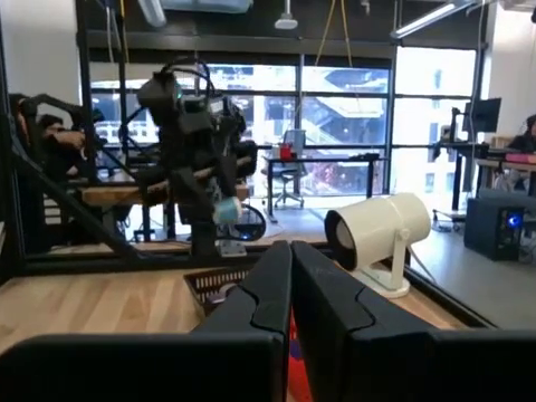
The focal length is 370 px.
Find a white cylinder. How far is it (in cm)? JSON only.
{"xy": [364, 225], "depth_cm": 58.0}
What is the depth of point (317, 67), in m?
4.259
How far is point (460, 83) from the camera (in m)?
4.477
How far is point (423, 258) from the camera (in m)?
3.010
